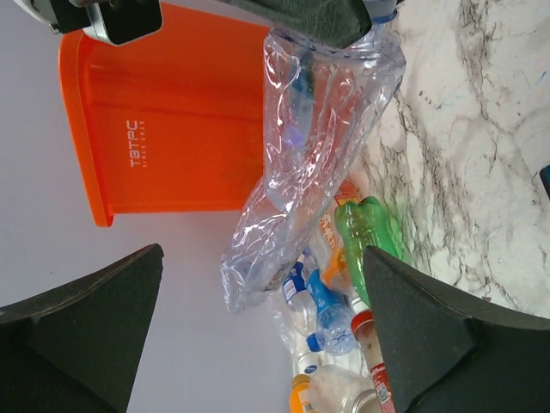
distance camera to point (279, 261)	15.0 centimetres
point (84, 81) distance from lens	36.2 centimetres
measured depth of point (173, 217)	72.7 centimetres
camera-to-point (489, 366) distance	6.2 centimetres
